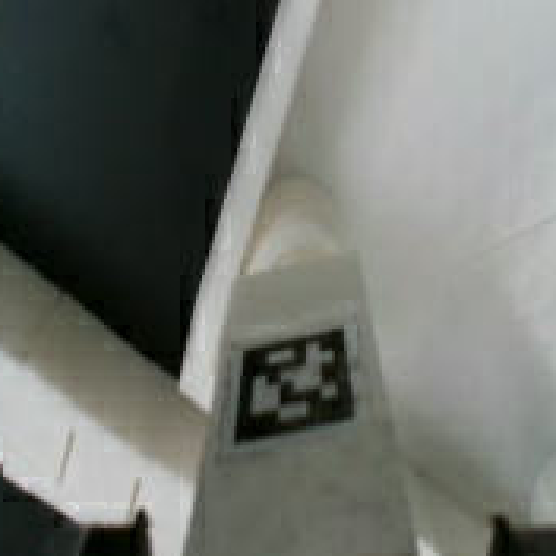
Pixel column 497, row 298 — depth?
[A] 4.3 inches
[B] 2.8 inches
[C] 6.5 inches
[C] 6.5 inches
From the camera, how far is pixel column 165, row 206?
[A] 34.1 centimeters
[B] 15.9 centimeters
[B] 15.9 centimeters
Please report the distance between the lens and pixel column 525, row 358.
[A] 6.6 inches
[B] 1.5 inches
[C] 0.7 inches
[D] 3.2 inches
[A] 6.6 inches
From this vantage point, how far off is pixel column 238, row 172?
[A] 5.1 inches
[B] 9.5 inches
[A] 5.1 inches
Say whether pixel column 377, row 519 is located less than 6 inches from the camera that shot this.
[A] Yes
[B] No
[A] Yes
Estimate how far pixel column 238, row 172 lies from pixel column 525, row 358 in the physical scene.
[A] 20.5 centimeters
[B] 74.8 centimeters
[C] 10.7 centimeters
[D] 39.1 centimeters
[C] 10.7 centimeters
